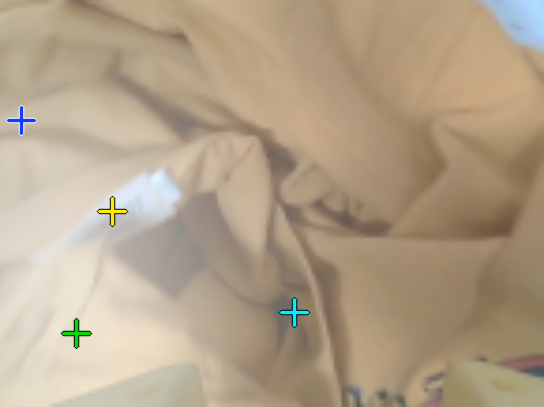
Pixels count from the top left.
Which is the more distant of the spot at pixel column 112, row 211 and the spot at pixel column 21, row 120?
the spot at pixel column 21, row 120
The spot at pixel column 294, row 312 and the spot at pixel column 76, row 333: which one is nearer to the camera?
the spot at pixel column 76, row 333
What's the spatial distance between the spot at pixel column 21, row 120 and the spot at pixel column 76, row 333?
96 millimetres
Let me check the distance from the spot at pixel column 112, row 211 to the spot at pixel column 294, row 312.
76 millimetres
